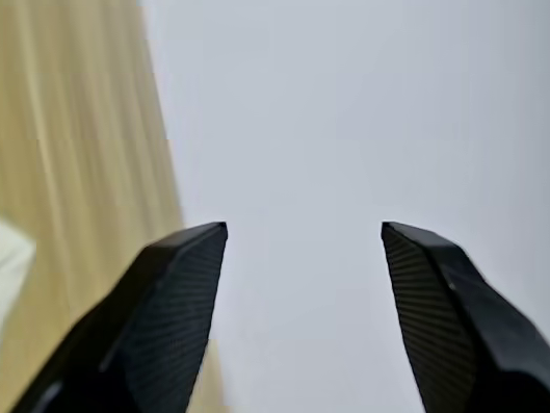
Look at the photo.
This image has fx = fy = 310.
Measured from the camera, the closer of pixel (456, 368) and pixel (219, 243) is pixel (456, 368).
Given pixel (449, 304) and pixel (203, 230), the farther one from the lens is pixel (203, 230).
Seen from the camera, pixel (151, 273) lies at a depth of 65mm.
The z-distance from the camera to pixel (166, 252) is 70mm.
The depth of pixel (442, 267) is 65mm.
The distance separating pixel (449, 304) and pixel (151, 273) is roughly 59mm.
